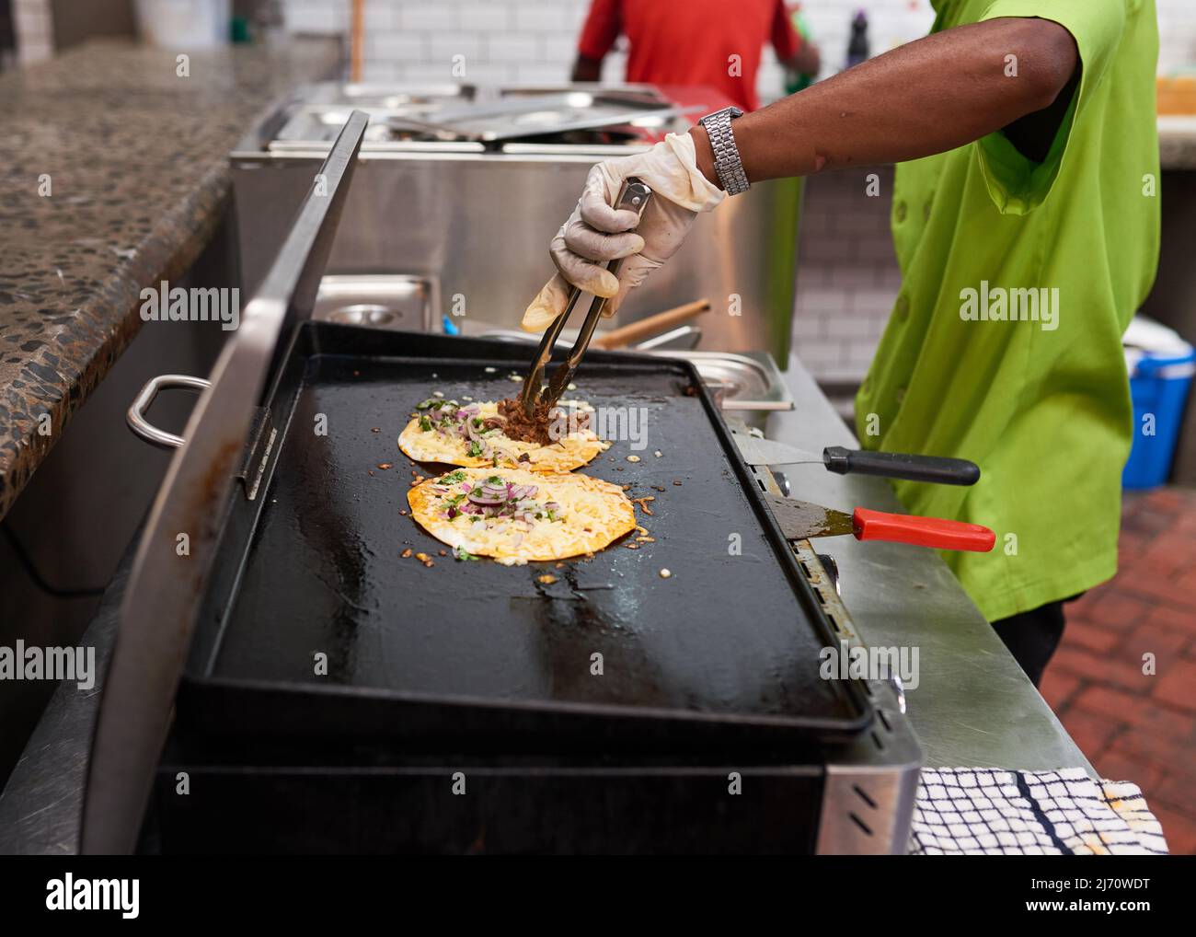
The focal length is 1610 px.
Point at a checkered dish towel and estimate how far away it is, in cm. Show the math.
Location: (1031, 814)
Edge pixels: (914, 809), (1158, 821)
Size in the image = √((1158 − 914)² + (821 − 809)²) = 244 px
Actual size ≈ 17.5 cm
Depth = focal length × actual size ÷ size in the image = 1610 × 17.5 ÷ 244 = 115.5 cm
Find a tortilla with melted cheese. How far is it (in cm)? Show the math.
Location: (522, 514)
Edge pixels: (411, 509), (634, 518)
Size in the image = √((634 − 411)² + (518 − 509)²) = 223 px
Actual size ≈ 17.3 cm
Depth = focal length × actual size ÷ size in the image = 1610 × 17.3 ÷ 223 = 124.9 cm
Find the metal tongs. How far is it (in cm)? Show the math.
Location: (553, 333)
Edge pixels: (529, 414), (641, 182)
Size in the image = √((641 − 529)² + (414 − 182)²) = 258 px
Actual size ≈ 21.9 cm
Depth = focal length × actual size ÷ size in the image = 1610 × 21.9 ÷ 258 = 136.7 cm
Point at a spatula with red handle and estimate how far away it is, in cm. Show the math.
Location: (877, 526)
Edge pixels: (774, 514), (994, 540)
Size in the image = √((994 − 774)² + (540 − 514)²) = 222 px
Actual size ≈ 17.8 cm
Depth = focal length × actual size ÷ size in the image = 1610 × 17.8 ÷ 222 = 129.1 cm
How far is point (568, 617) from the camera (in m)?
1.11
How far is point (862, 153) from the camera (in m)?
1.27
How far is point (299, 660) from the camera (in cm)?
103.8
